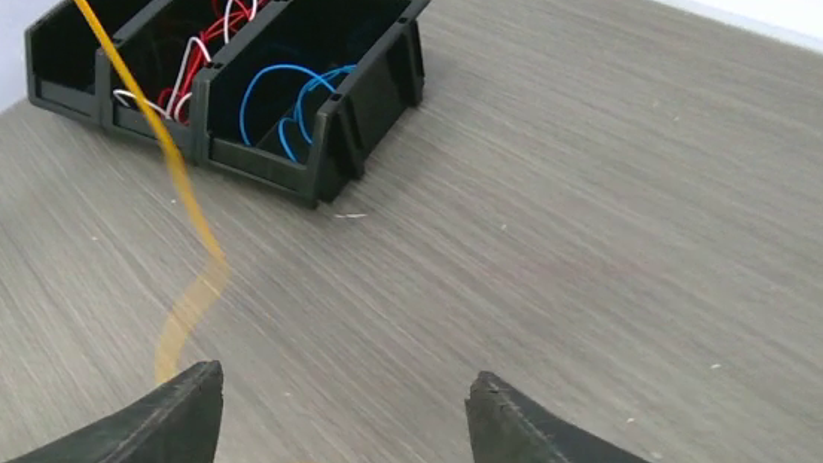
Where's the compartment box at 313,84 relative to the claw, left or right?
a: left b: right
=> a
Determine if the end effector, advanced 30 cm along its pointing direction, would still be short of the compartment box at 313,84.
a: Yes b: No
=> a
